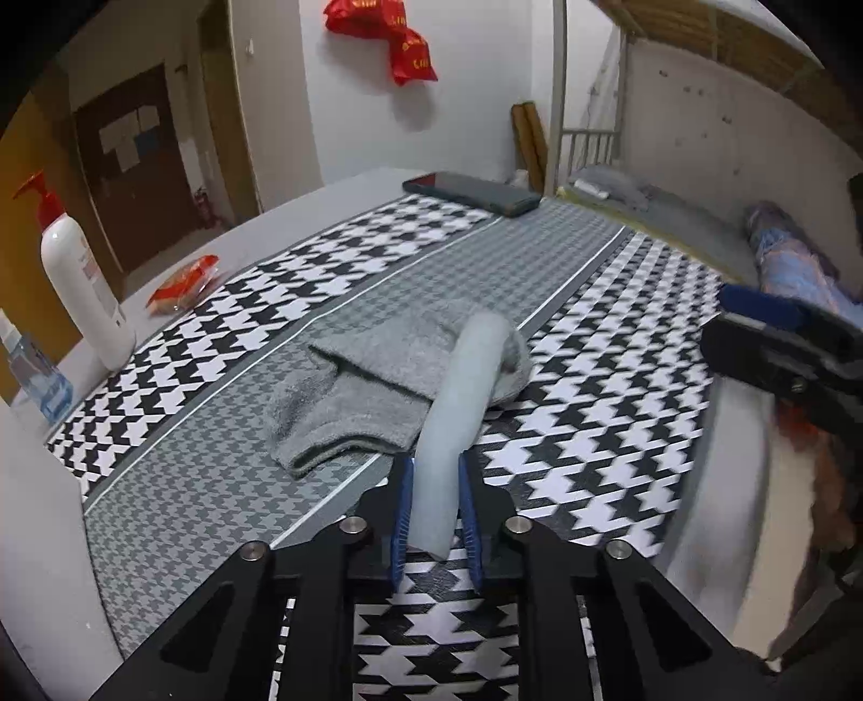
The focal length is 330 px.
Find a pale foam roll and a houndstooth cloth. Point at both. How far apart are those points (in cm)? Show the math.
Pale foam roll: at (459, 416), depth ≈ 13.4 cm
Houndstooth cloth: at (594, 432), depth ≈ 14.5 cm
Offset across the image ≈ 6.7 cm
Depth offset = 14.5 - 13.4 = 1.1 cm
Distance = √(offset across the image² + depth offset²) = √(6.7² + 1.1²) = 6.8 cm
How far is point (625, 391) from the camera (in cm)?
15.9
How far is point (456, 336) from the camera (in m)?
0.177
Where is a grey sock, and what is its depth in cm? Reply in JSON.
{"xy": [389, 378], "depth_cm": 15.8}
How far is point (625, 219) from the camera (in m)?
1.021
